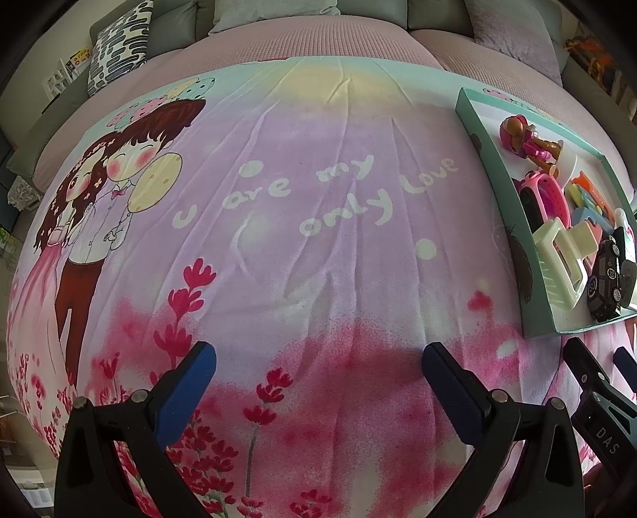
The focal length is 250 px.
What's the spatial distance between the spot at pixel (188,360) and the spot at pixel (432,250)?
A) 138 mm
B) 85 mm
A
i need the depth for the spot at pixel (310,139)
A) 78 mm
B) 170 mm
B
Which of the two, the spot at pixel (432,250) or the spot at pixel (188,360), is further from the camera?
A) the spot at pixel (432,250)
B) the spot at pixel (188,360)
A
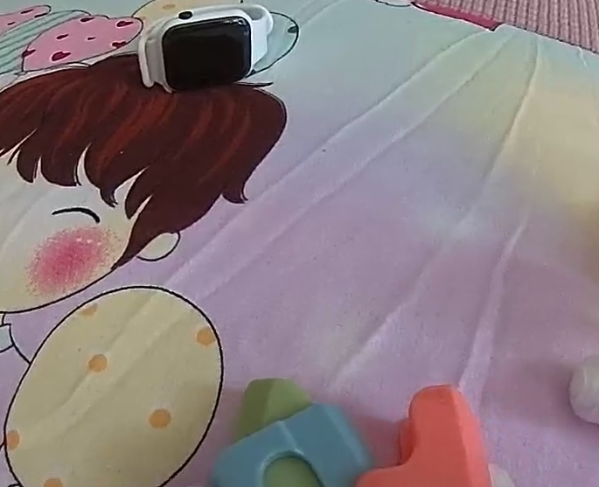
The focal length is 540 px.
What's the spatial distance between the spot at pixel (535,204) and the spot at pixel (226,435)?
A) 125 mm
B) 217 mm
A
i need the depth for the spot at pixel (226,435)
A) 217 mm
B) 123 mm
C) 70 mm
B
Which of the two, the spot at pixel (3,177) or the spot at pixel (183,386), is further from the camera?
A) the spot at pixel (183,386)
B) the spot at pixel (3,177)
B
